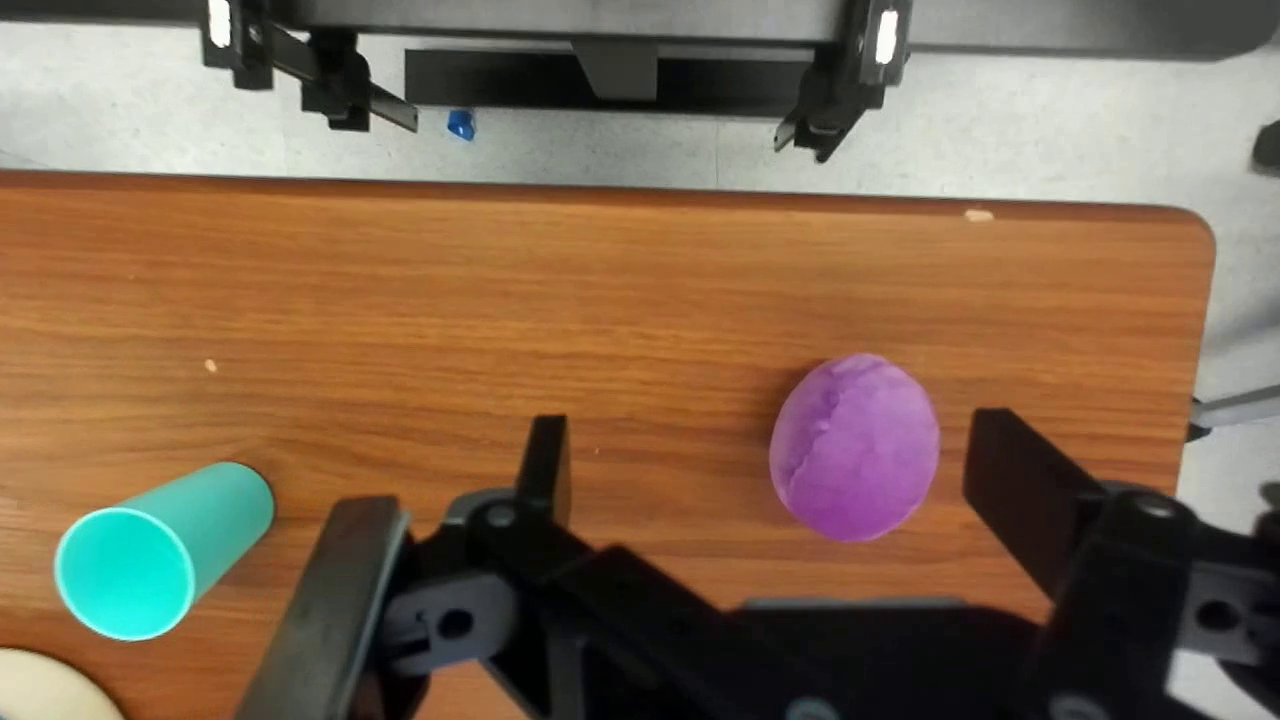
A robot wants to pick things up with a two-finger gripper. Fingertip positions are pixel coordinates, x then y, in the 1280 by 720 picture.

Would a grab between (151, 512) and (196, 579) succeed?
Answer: No

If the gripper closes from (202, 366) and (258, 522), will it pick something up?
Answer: No

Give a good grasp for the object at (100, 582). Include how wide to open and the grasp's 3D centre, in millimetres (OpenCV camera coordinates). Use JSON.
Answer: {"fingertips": [[121, 468], [226, 620]], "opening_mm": 71, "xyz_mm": [-182, 71, 285]}

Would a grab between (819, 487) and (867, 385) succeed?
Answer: No

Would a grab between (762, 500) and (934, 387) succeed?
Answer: Yes

